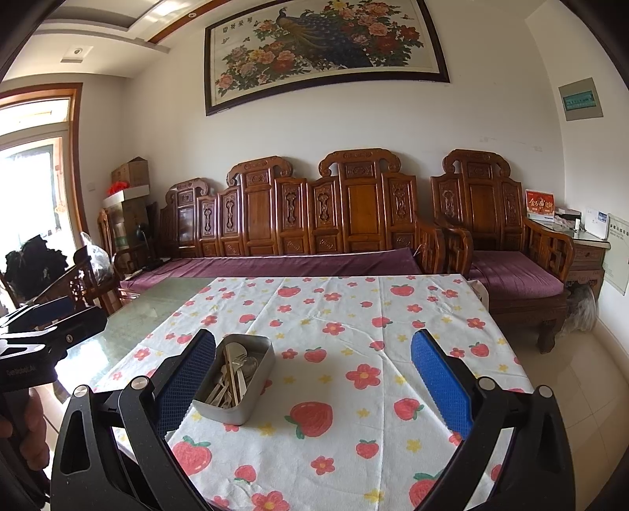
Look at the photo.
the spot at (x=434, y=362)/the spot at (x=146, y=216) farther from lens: The spot at (x=146, y=216).
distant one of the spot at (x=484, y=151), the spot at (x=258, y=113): The spot at (x=258, y=113).
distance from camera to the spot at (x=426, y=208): 4.7 feet.
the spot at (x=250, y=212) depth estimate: 5.4 feet.
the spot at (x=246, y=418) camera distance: 1.1 feet.
